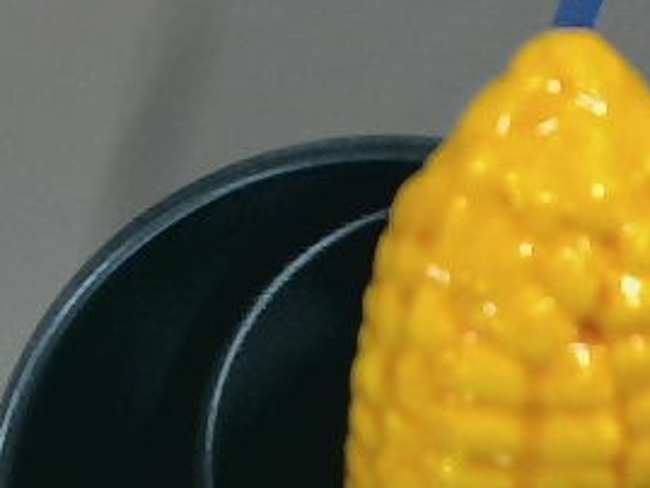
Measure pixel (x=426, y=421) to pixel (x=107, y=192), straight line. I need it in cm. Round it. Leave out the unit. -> 20
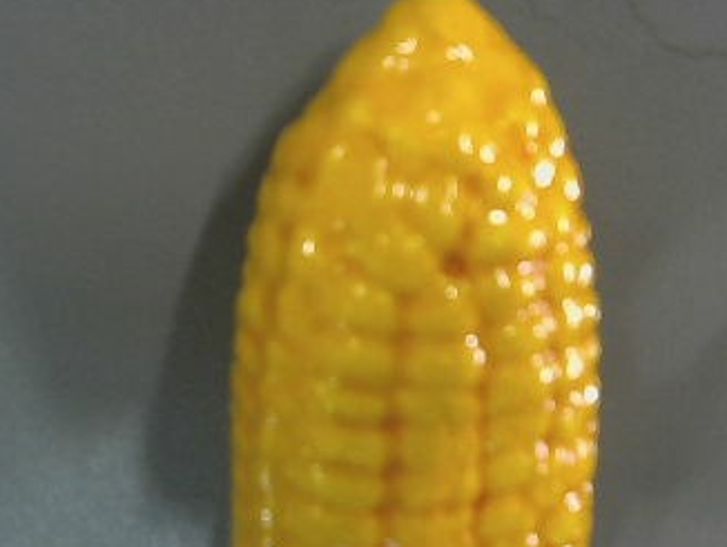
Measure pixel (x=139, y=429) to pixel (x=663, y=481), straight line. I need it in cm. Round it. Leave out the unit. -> 7
